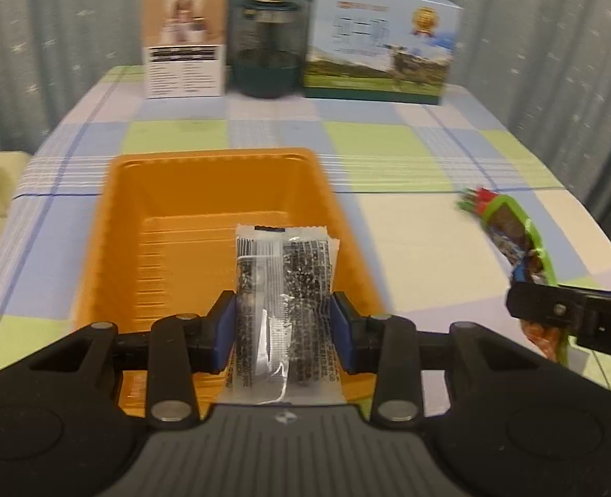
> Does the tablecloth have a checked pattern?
Yes, it does.
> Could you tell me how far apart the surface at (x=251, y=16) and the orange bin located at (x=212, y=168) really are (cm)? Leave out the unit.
31.5
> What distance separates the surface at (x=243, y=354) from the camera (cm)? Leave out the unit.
14.1
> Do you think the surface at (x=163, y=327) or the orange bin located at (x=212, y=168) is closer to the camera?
surface at (x=163, y=327)
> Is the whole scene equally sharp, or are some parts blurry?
Some parts are blurry, especially the items at the back of the table.
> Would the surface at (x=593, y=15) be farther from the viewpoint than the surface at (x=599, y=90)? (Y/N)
N.
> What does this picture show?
A black gripper holds a clear packet with dark speckled contents by an orange bin on a checked tablecloth, with a colorful packet to the right and a few items at the back.
